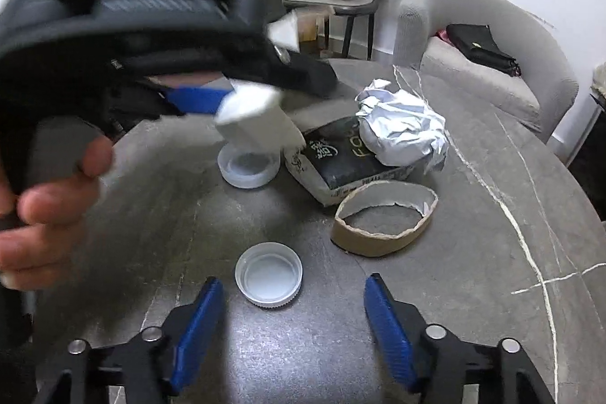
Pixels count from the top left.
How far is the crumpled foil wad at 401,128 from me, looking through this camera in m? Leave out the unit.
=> 0.126
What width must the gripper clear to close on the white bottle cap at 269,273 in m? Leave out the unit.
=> 0.033
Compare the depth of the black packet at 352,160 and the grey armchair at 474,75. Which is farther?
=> grey armchair
